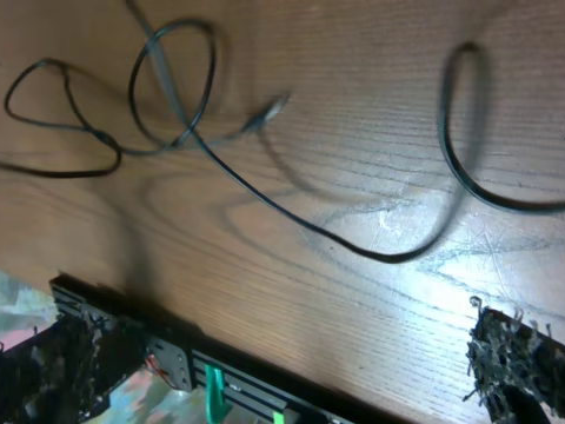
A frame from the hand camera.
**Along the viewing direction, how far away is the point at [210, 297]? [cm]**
41.6 cm

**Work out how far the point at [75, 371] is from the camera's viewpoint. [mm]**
83 mm

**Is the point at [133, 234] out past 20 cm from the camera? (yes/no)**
yes

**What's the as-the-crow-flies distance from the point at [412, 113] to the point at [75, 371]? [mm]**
228 mm

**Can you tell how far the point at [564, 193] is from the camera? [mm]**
218 mm

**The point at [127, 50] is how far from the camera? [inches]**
13.9 in

